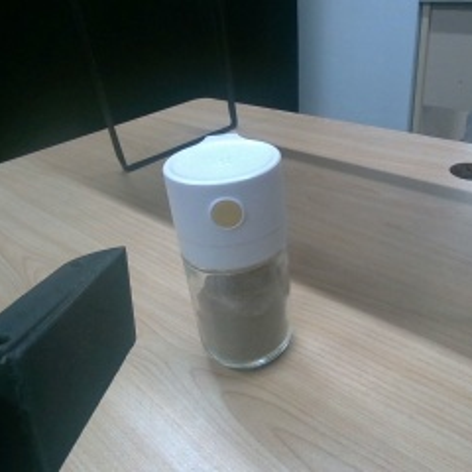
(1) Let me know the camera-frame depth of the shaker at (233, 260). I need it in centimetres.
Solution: 26.5 cm
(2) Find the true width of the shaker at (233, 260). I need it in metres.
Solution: 0.067 m
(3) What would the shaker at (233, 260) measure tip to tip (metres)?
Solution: 0.168 m
